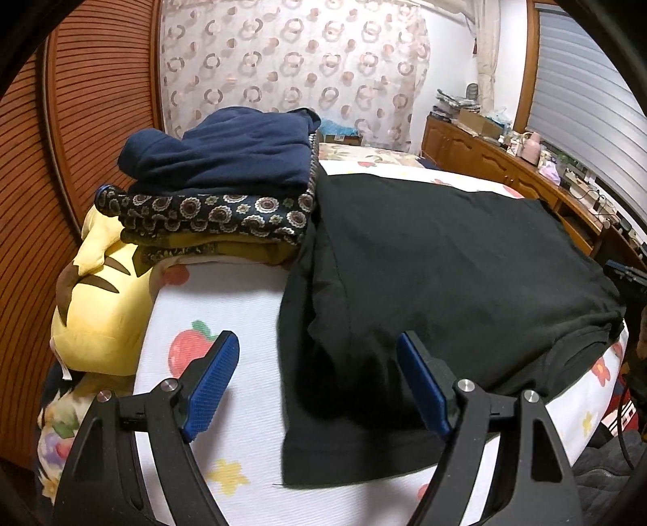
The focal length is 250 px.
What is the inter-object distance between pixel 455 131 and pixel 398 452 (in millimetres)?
2269

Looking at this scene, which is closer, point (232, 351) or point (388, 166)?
point (232, 351)

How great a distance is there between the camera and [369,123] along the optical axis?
1921 millimetres

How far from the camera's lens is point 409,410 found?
0.11 m

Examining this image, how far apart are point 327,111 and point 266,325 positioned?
2.20 metres

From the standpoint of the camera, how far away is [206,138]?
20.5cm

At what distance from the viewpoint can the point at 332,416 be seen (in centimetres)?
11.8

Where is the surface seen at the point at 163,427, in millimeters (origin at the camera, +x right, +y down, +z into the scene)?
(-44, 44, 51)

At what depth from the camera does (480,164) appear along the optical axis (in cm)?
142.8

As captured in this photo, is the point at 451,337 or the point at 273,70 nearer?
the point at 451,337

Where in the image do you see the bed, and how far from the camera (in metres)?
(227, 308), 0.169 metres

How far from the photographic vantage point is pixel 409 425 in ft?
0.37

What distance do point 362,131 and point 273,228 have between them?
87.79 inches

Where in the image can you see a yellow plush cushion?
[101,300]

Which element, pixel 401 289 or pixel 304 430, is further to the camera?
pixel 401 289

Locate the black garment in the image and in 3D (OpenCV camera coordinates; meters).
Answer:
[445, 275], at (0.104, 0.002, 0.185)

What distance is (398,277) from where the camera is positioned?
0.17 m

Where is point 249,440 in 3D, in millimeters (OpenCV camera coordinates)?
(-35, 87, 107)

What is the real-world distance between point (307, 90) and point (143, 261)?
2.12m

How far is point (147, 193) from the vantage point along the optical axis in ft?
0.51
